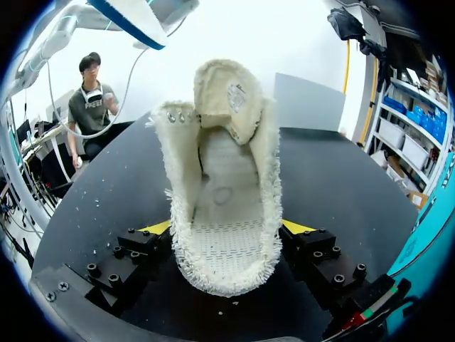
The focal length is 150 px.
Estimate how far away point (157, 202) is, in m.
0.15
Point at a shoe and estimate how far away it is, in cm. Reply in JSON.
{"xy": [226, 236], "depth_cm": 10.9}
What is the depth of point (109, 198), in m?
0.14
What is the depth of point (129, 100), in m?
1.24
